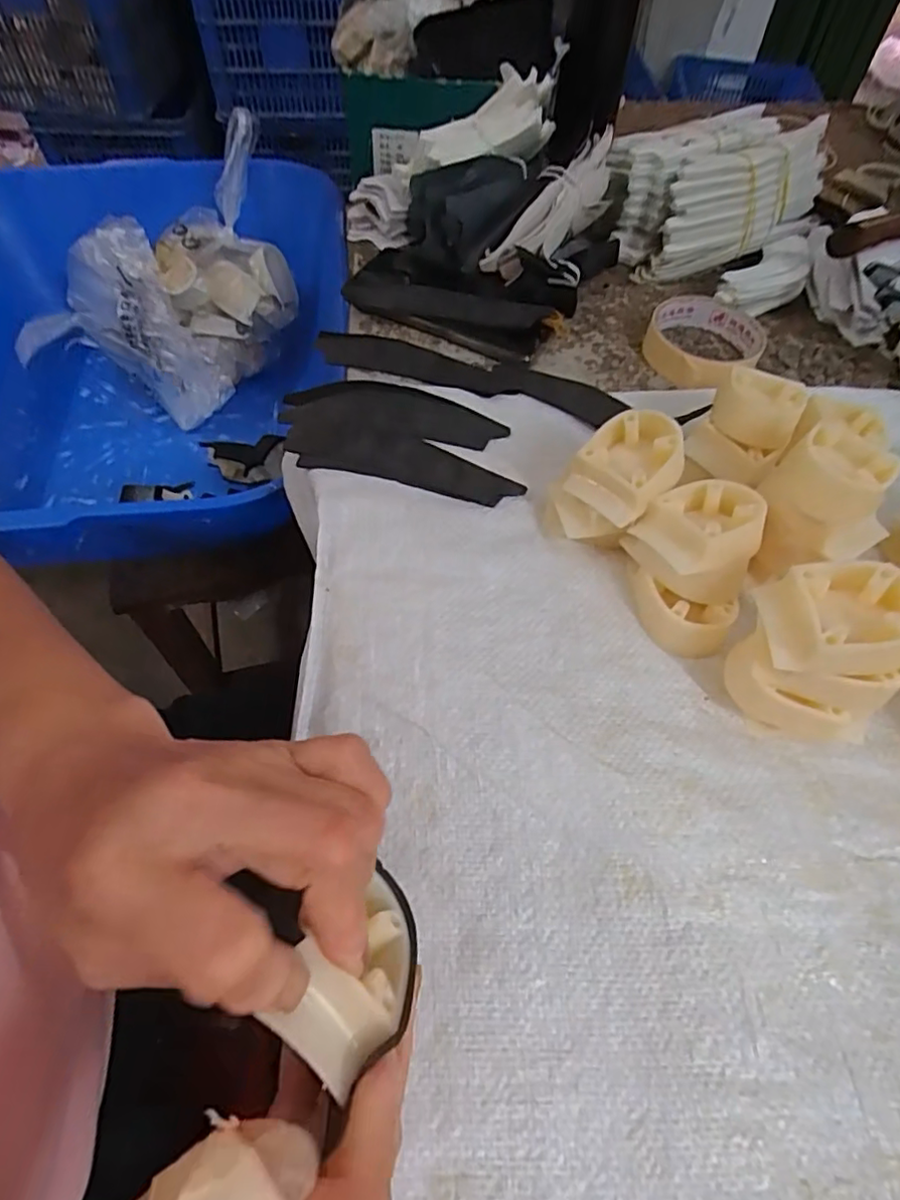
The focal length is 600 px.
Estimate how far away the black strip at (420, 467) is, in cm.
38.5
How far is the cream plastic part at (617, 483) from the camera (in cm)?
34.2
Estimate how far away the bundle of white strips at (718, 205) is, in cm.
52.7
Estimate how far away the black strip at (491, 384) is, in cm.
43.0
